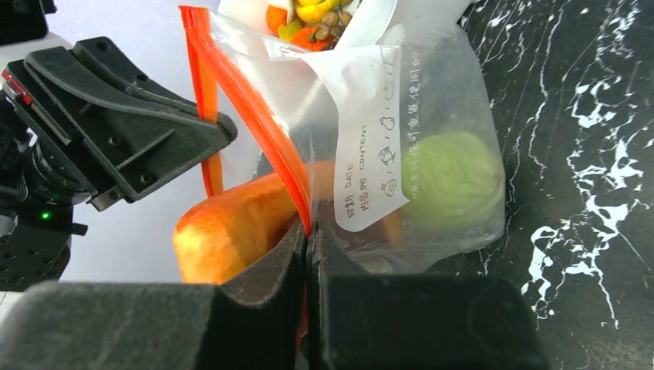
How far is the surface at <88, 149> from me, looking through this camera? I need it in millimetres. About 208 millimetres.
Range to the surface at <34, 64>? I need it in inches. About 7.3 inches.
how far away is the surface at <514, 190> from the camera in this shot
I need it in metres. About 0.325 metres.
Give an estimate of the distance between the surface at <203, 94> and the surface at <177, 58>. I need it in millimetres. About 532 millimetres.
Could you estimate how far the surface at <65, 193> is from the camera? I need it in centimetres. About 26.4 centimetres.
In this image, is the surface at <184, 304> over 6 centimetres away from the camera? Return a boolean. False
